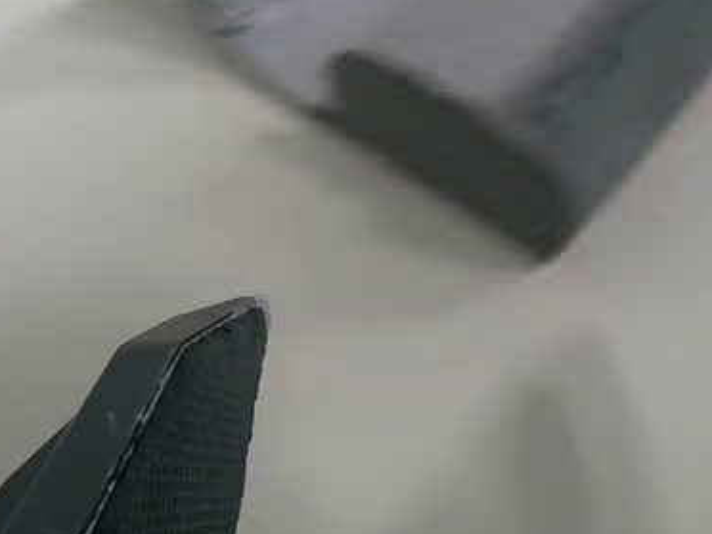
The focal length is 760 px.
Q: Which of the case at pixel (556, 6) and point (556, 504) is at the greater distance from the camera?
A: The case at pixel (556, 6) is the more distant one.
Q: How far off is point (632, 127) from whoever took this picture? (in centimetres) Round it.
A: 14 centimetres from the camera.
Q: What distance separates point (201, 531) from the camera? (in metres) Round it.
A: I'd estimate 0.08 metres.
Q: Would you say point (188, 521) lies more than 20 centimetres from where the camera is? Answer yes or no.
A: No.
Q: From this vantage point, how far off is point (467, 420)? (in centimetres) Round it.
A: Roughly 12 centimetres from the viewpoint.
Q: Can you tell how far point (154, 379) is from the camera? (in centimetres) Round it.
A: 7 centimetres from the camera.
